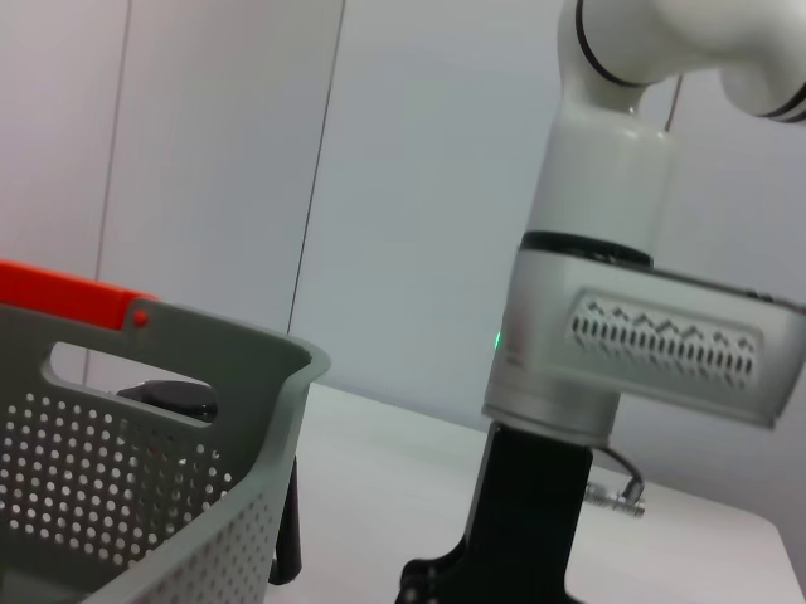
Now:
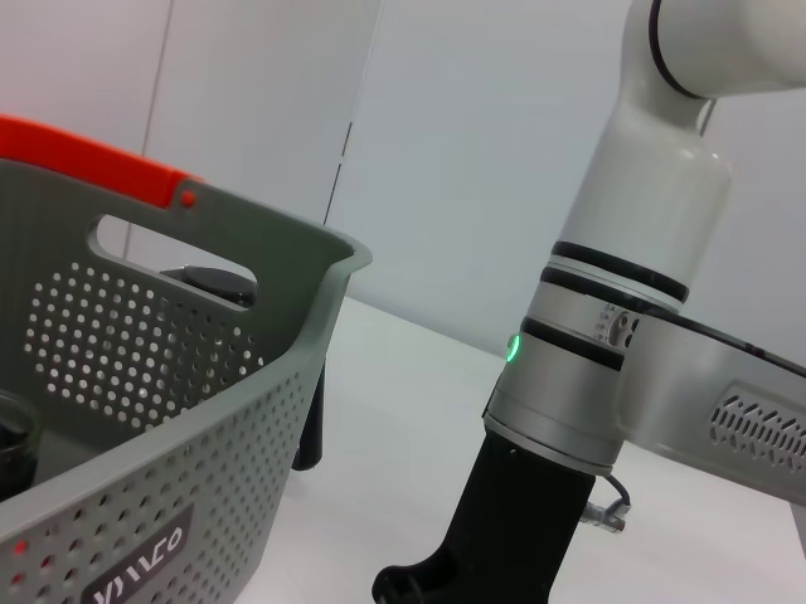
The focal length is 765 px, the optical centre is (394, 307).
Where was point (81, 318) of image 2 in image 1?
[39, 450]
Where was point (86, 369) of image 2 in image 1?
[48, 502]
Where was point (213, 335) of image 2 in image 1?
[176, 454]
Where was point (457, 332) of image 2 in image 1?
[434, 410]
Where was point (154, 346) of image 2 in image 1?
[116, 472]
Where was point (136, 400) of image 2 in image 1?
[102, 530]
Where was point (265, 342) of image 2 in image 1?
[230, 456]
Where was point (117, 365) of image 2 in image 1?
[80, 495]
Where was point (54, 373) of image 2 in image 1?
[16, 508]
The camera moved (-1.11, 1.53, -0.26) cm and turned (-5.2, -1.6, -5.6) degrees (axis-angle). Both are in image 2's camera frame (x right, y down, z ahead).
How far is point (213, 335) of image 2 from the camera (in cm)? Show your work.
Match in image 1: (176, 454)
Lens distortion: small
Corrected for the turn = (176, 454) rotated by (5.2, 1.6, 5.6) degrees = (192, 362)
Shift in y = 362 − 335 = 27 px
Pixels from centre = 362 − 307 = 55 px
Depth = (focal length × move down − pixels from centre × move ahead) / shift = (765 × 1.53 − 55 × (-0.26)) / 27 = (1170.45 − (-14.3)) / 27 = 1184.75 / 27 = 43.9 cm
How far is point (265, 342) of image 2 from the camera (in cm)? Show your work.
Match in image 1: (230, 456)
Lens distortion: small
Corrected for the turn = (230, 456) rotated by (5.2, 1.6, 5.6) degrees = (244, 369)
Shift in y = 369 − 342 = 27 px
Pixels from centre = 369 − 307 = 62 px
Depth = (focal length × move down − pixels from centre × move ahead) / shift = (765 × 1.53 − 62 × (-0.26)) / 27 = (1170.45 − (-16.12)) / 27 = 1186.57 / 27 = 43.9 cm
